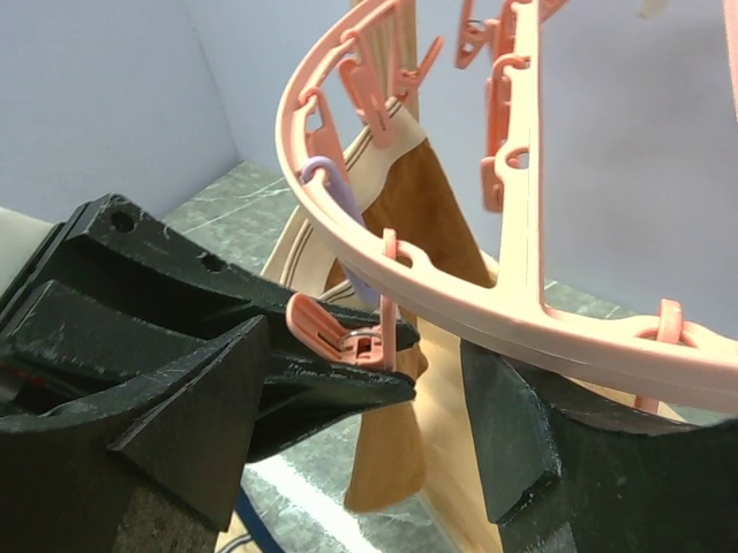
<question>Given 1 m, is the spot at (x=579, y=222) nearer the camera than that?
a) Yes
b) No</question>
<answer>a</answer>
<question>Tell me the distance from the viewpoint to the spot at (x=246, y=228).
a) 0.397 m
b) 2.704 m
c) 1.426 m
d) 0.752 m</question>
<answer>d</answer>
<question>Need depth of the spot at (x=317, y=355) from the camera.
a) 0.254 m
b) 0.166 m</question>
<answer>b</answer>
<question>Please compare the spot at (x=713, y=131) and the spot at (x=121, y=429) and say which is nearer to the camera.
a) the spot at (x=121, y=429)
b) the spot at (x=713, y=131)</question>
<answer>a</answer>
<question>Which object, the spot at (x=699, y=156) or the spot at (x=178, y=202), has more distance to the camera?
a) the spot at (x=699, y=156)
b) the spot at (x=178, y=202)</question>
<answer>b</answer>
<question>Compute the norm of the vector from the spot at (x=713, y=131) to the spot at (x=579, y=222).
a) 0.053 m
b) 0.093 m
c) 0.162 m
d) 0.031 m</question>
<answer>c</answer>
